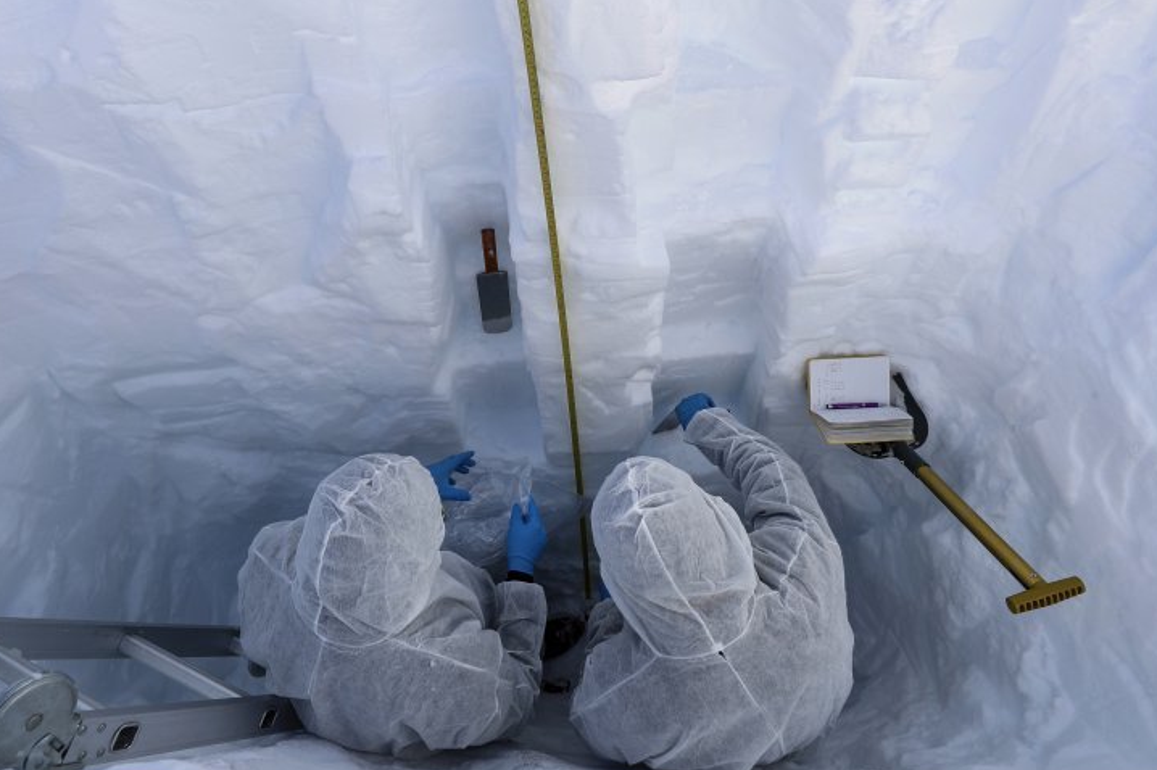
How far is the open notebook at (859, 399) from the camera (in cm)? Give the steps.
Opposite edges: (807, 403), (905, 403)
Physical size ≈ 28.1 cm
Size in pixels = 905 − 807 = 98 px
Focal length ≈ 820 px
Distance from the camera = focal length × physical size ÷ size in pixels = 820 × 28.1 ÷ 98 = 235.1 cm
